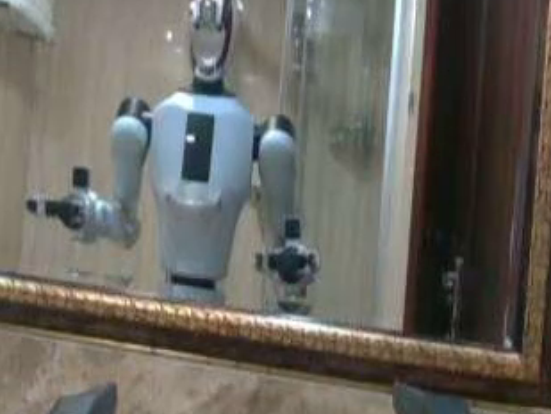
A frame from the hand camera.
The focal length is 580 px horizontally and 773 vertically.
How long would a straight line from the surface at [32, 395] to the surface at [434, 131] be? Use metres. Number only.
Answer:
1.44
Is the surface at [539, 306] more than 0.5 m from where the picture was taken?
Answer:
yes
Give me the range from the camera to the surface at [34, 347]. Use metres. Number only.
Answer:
0.72
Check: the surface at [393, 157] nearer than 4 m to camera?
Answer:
yes
